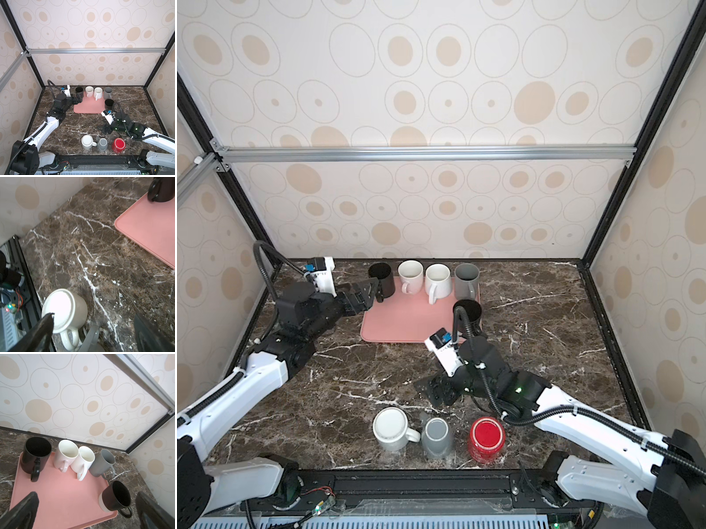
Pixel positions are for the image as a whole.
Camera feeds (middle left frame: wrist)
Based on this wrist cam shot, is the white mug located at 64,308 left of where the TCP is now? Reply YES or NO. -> YES
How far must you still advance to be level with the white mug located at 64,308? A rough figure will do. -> Roughly 0.09m ahead of the tips.
